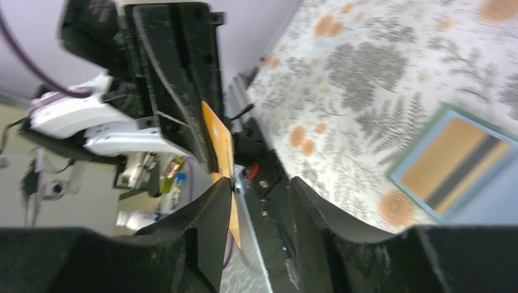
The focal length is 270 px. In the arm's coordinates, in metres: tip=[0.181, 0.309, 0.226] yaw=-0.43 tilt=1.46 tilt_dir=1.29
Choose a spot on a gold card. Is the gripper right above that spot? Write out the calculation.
Gold card: pixel (220, 134)
Where the gripper would land: (433, 230)
Gap right in the image ≈ -0.003 m
Gap up in the image ≈ 0.023 m
Image right, in the arm's axes = (cos(yaw), sin(yaw)) = (cos(-0.43), sin(-0.43)) = (0.909, -0.417)
Image up, in the arm's axes = (-sin(yaw), cos(yaw)) = (0.417, 0.909)
Move = gap right × image right + gap up × image up = -0.003 × (0.909, -0.417) + 0.023 × (0.417, 0.909) = (0.007, 0.022) m
Target = tip + move = (0.181, 0.309) + (0.007, 0.022) = (0.188, 0.331) m
Distance to move = √(0.007² + 0.022²) = 0.023 m
Lined up (within 0.02 m)? 0.023 ≥ 0.02, so no
